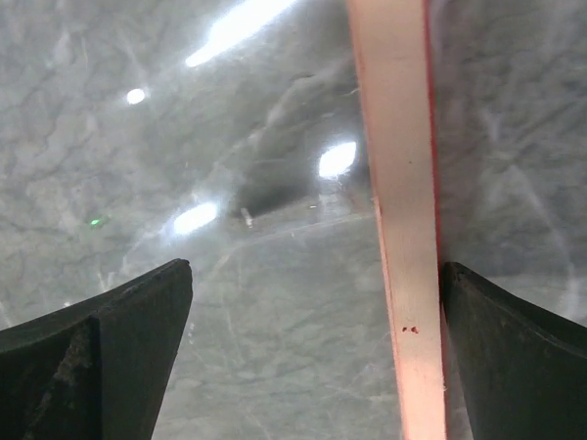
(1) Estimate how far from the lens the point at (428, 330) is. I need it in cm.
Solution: The camera is separated from the point at (428, 330) by 13.9 centimeters.
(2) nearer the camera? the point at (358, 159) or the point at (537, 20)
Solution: Between the point at (358, 159) and the point at (537, 20), the one more in the foreground is the point at (537, 20).
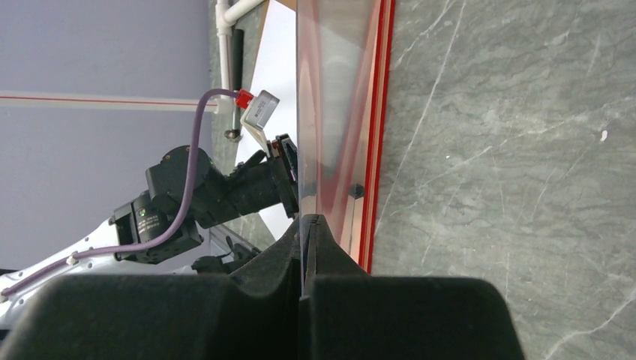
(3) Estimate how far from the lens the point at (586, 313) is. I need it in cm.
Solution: The camera is separated from the point at (586, 313) by 26.0 centimeters.
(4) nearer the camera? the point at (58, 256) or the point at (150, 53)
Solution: Between the point at (58, 256) and the point at (150, 53), the one more in the foreground is the point at (58, 256).
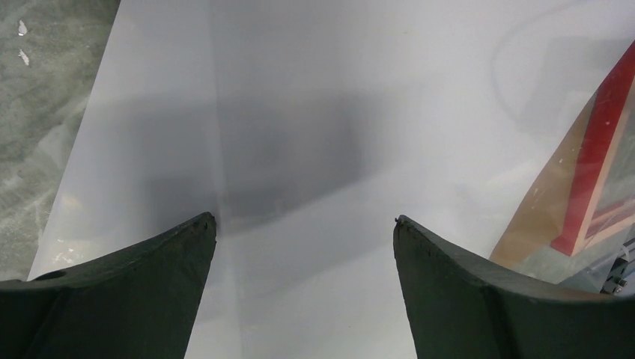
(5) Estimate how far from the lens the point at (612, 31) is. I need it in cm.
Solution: The camera is separated from the point at (612, 31) by 24.7 centimeters.
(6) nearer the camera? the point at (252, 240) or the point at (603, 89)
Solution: Between the point at (252, 240) and the point at (603, 89), the one more in the foreground is the point at (252, 240).
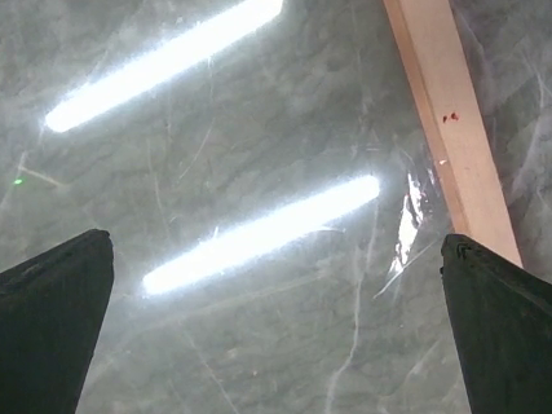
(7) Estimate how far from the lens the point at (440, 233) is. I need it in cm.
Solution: The camera is separated from the point at (440, 233) by 23.0 centimeters.
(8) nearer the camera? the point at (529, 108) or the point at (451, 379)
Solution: Between the point at (529, 108) and the point at (451, 379), the one more in the foreground is the point at (529, 108).
